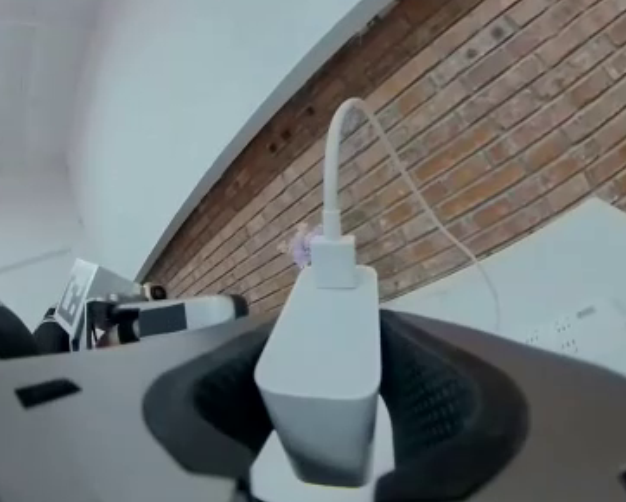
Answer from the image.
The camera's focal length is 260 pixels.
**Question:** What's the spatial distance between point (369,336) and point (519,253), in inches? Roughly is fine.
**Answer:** 24 inches

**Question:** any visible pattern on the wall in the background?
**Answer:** Yes, it has rows of bricks with visible joint lines between them.

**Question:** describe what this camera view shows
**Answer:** A gripper with black fingers is around a white block with a white cable plugged into its end, with a brick wall and a white curved surface behind it.

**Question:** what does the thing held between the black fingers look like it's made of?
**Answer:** It looks like smooth white plastic.

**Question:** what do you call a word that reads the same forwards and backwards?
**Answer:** It's called a palindrome.

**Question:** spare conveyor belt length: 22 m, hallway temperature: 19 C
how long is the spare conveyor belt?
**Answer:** The spare conveyor belt is 22 m long.

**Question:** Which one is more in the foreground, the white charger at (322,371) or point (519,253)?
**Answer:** The white charger at (322,371)

